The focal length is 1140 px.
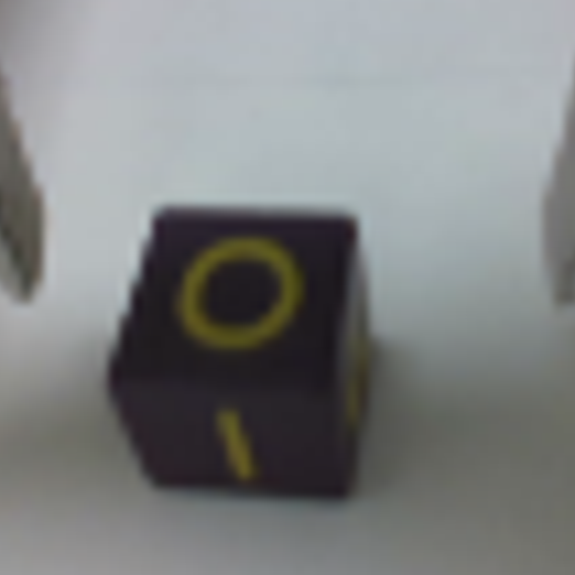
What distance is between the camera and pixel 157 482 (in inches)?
7.99

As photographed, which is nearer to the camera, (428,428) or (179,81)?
(428,428)

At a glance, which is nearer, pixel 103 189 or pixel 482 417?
pixel 482 417

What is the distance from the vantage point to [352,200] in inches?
9.45

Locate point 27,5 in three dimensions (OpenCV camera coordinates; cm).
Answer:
(-6.7, -7.3, 29.6)

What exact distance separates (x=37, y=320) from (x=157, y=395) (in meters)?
0.06

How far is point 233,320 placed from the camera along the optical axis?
180 millimetres

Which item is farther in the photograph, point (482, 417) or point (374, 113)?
point (374, 113)

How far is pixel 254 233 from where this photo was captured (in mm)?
190

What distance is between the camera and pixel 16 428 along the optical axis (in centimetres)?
21.8

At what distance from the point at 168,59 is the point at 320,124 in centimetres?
4.6

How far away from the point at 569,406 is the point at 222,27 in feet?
0.44

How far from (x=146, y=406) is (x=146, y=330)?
0.01 meters

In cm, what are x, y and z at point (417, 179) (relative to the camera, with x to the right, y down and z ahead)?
(2.8, -2.3, 24.1)

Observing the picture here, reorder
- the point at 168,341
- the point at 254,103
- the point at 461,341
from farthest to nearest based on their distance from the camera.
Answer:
the point at 254,103 > the point at 461,341 > the point at 168,341

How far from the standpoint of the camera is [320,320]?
0.18 metres

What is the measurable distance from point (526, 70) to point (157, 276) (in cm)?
11.4

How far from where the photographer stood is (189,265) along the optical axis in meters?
0.19

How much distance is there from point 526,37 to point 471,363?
92 mm

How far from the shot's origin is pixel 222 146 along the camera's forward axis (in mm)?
255

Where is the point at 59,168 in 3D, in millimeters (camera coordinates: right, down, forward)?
(-51, -27, 257)

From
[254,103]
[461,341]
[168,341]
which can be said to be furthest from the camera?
[254,103]

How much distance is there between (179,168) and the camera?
25.3cm
